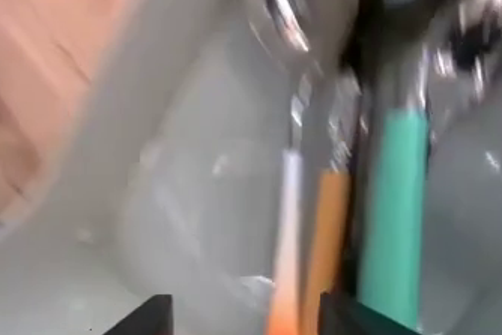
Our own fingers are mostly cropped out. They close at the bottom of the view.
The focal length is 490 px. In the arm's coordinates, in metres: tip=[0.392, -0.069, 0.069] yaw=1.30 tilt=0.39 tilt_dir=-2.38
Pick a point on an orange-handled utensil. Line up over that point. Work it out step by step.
Orange-handled utensil: pixel (295, 316)
Spot straight below the gripper: (291, 276)
Gap right in the image: about 0.001 m
Gap up in the image: about -0.012 m
Image right, in the arm's axes = (cos(yaw), sin(yaw)) = (cos(1.30), sin(1.30)) = (0.267, 0.964)
Image up, in the arm's axes = (-sin(yaw), cos(yaw)) = (-0.964, 0.267)
Move = gap right * image right + gap up * image up = 0.001 * (0.267, 0.964) + (-0.012) * (-0.964, 0.267) = (0.012, -0.002) m
New position = tip + move = (0.392, -0.069) + (0.012, -0.002) = (0.404, -0.071) m
Distance to move = sqrt(0.012^2 + (-0.002)^2) = 0.012 m
Lined up to begin with (within 0.02 m)? 0.012 < 0.02, so yes
